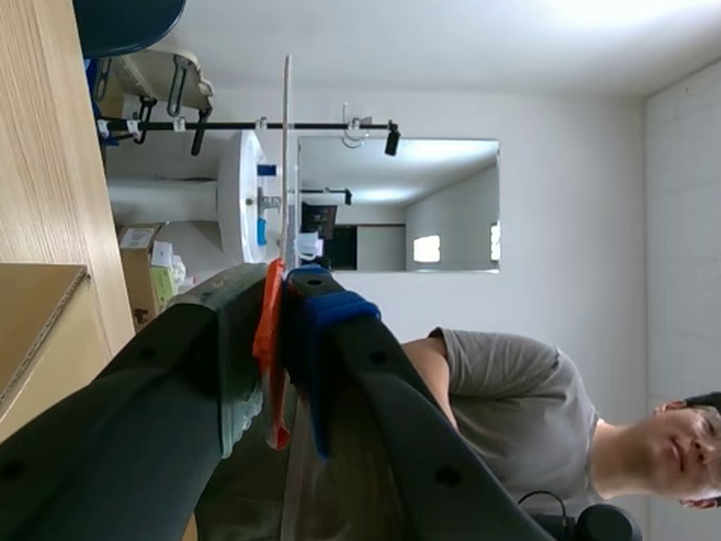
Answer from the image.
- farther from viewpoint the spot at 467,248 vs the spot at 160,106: spot at 467,248
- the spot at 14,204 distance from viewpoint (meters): 0.34
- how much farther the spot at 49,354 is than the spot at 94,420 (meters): 0.08
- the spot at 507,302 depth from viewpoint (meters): 2.54
